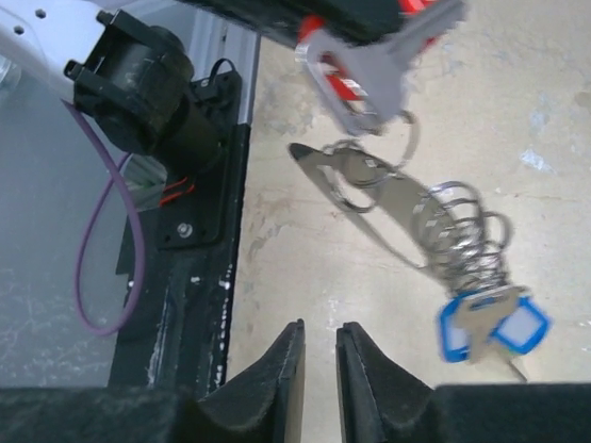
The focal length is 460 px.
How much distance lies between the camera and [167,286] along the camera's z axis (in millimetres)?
424

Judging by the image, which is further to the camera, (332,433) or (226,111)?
(226,111)

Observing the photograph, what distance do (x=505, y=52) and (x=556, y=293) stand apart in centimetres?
21.2

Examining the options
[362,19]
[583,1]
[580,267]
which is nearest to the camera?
[362,19]

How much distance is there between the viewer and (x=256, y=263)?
15.83 inches

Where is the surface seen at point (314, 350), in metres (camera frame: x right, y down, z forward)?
(0.015, 0.097, 0.345)

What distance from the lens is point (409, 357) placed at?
12.32 inches

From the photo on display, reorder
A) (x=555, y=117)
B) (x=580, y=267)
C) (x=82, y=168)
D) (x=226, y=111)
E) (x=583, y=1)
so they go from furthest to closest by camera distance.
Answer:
(x=82, y=168), (x=226, y=111), (x=583, y=1), (x=555, y=117), (x=580, y=267)

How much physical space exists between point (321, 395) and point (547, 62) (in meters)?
0.317

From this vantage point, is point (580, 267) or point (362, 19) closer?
point (362, 19)

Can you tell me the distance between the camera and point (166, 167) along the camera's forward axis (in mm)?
448

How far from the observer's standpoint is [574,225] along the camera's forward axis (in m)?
0.302

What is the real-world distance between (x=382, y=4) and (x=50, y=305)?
48.0 centimetres

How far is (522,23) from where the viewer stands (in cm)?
38.8

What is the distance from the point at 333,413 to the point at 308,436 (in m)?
0.024

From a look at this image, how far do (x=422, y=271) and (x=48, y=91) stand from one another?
58.1 centimetres

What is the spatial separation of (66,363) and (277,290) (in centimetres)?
21.6

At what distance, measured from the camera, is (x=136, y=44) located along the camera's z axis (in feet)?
1.167

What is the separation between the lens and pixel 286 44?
4.14 inches

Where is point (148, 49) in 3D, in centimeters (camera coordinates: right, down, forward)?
(-10.9, -12.8, 35.7)

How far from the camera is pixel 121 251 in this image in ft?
1.528

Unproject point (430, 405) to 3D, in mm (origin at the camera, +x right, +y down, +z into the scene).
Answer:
(11, 15, 36)

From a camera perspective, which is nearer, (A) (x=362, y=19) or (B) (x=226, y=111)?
(A) (x=362, y=19)
